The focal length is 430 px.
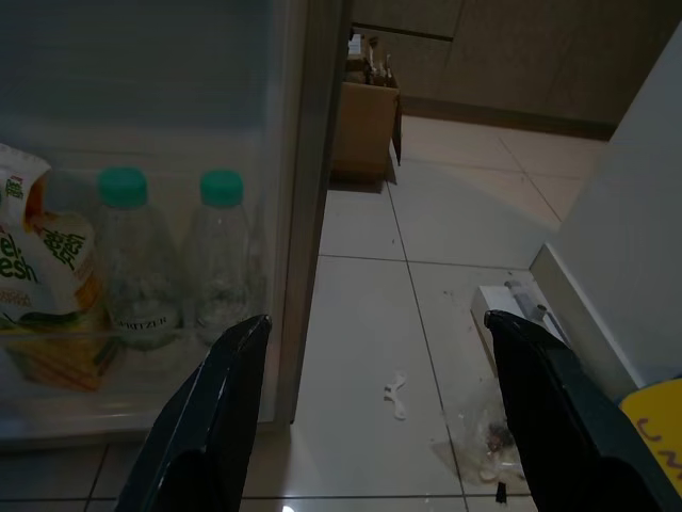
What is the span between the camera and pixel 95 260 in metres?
0.310

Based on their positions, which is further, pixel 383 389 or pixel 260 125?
pixel 383 389

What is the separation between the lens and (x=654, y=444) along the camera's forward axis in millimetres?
474

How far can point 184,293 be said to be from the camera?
338 millimetres

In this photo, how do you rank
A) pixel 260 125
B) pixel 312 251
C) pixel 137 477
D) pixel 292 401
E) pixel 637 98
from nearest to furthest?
1. pixel 137 477
2. pixel 260 125
3. pixel 312 251
4. pixel 292 401
5. pixel 637 98

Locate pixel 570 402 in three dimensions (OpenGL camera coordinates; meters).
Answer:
(0.040, -0.026, -0.074)

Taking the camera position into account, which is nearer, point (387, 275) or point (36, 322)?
point (36, 322)

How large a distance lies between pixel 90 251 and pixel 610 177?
93.7 centimetres

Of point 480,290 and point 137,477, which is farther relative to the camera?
point 480,290

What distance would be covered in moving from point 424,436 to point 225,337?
2.400 feet

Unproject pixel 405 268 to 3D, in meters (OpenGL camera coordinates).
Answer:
(0.155, -0.043, -1.024)

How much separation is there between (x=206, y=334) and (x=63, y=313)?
4.11 inches

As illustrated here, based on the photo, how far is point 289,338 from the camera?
1.669 feet

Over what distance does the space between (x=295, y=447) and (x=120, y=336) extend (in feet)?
1.420

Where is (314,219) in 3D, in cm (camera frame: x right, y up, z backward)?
(-2.3, 2.8, -40.1)

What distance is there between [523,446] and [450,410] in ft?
2.481

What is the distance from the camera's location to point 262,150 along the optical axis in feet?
1.024

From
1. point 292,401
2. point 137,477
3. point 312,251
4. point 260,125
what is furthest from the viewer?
point 292,401

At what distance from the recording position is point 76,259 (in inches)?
11.72

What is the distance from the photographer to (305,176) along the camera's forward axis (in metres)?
0.363

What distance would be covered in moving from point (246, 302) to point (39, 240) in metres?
0.152

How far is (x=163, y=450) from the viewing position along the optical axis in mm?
67

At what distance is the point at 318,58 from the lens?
0.983 ft
